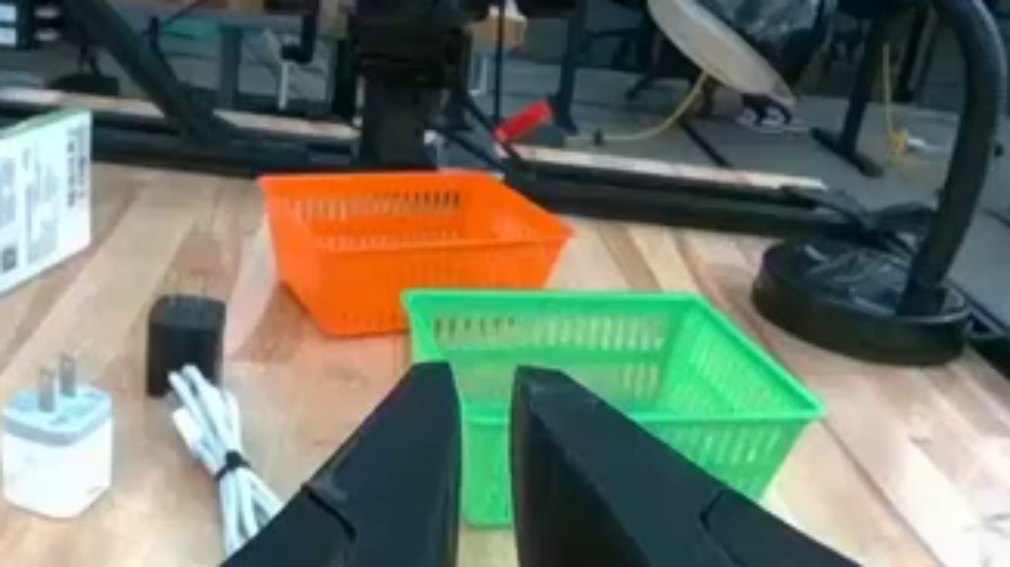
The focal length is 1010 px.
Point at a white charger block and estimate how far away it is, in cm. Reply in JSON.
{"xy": [57, 435], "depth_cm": 36.1}
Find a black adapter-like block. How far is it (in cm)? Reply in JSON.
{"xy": [187, 317], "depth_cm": 45.5}
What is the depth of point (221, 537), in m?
0.374
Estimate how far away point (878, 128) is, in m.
4.240
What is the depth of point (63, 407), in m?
0.371
